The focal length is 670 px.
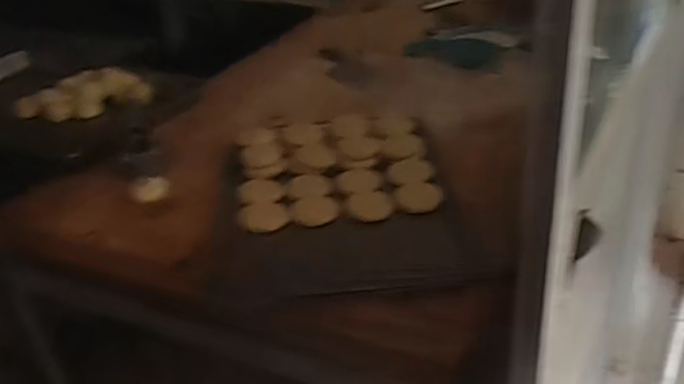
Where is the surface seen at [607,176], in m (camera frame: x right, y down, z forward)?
(0.717, -0.043, 1.822)

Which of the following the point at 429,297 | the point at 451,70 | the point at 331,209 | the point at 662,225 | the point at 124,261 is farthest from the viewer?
the point at 662,225

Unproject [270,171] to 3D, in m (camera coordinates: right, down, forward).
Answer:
(-0.115, -0.033, 1.087)

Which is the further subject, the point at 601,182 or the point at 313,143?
the point at 601,182

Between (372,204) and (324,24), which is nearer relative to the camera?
(372,204)

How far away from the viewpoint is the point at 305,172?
107.5 cm

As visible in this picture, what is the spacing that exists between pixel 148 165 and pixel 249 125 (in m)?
0.22

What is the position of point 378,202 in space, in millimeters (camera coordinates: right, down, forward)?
(53, 15, 1000)

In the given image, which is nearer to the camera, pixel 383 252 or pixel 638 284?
pixel 383 252

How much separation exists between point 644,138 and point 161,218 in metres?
1.40

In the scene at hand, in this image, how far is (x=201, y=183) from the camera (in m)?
1.10

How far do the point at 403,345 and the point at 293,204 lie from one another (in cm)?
32.8

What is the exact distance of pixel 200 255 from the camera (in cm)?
92.1

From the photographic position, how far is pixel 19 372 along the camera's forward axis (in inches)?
60.04

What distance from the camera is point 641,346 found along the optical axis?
70.08 inches

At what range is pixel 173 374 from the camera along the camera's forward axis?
1439 mm

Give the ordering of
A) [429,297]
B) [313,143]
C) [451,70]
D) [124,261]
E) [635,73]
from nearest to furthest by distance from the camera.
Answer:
[429,297], [124,261], [313,143], [451,70], [635,73]

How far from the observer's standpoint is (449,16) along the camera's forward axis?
157.7 centimetres

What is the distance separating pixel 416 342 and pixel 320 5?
1.53 meters

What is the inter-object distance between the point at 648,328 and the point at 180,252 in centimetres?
143.2

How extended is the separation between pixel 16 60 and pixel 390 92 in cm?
98.3

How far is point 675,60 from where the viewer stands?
1835 millimetres

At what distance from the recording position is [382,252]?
94.3 centimetres
